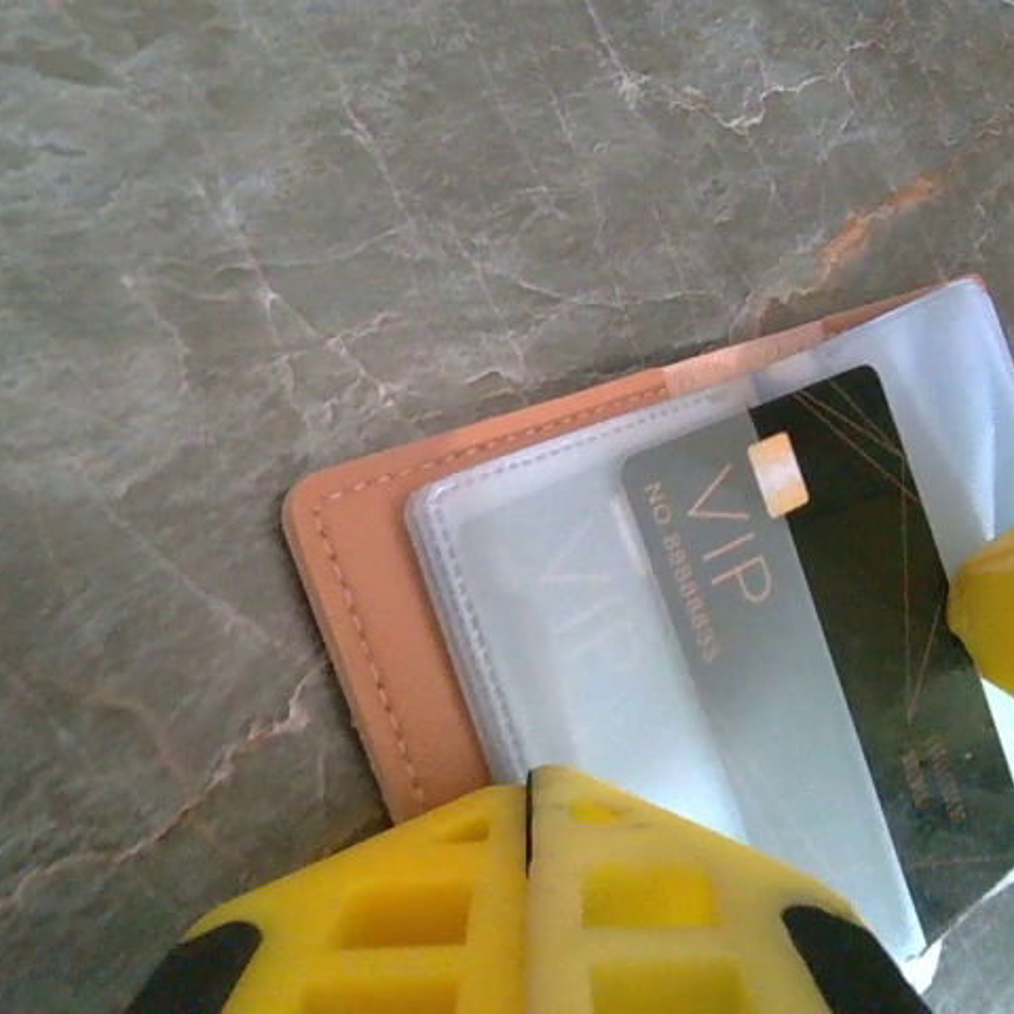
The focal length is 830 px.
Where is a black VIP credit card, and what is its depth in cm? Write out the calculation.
Position in the image: (850, 537)
Edge pixels: (744, 415), (931, 936)
Size in the image = sqrt((931 - 744)^2 + (936 - 415)^2) = 554 px
Real size: about 8.3 cm
Distance = focal length * real size / size in the image = 830 * 8.3 / 554 = 12.4 cm
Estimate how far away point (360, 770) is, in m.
0.093
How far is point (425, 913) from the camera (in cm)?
7.3
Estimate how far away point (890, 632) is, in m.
0.127
